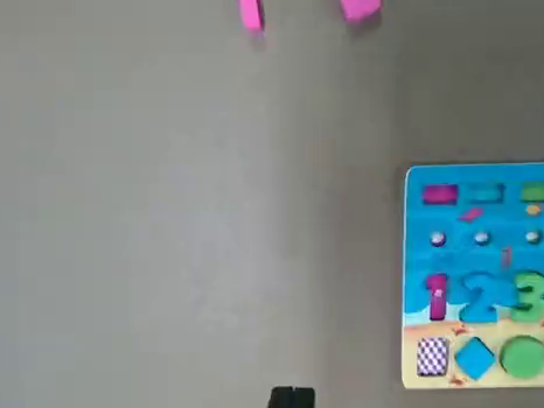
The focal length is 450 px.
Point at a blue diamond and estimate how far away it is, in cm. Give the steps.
Location: (474, 358)
Edge pixels: (463, 370), (486, 347)
Size in the image = √((486 - 463)² + (370 - 347)²) = 33 px
Real size ≈ 2.6 cm
Distance from the camera = focal length · real size / size in the image = 450 · 2.6 / 33 = 35.5 cm
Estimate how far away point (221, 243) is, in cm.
34.1
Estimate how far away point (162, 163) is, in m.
0.33
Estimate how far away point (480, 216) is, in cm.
32.8
